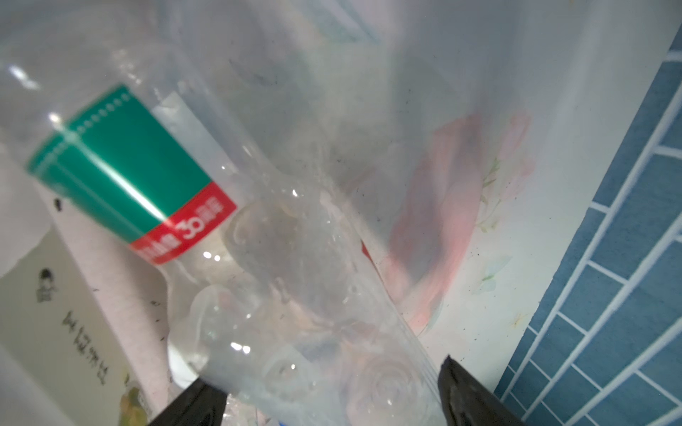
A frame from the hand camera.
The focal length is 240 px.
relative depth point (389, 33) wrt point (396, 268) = -0.072 m
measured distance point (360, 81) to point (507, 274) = 0.234 m
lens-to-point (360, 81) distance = 0.097 m
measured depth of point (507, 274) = 0.235 m
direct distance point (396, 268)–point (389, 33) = 0.121 m
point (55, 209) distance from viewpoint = 0.080 m
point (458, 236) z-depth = 0.173 m
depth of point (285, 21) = 0.079 m
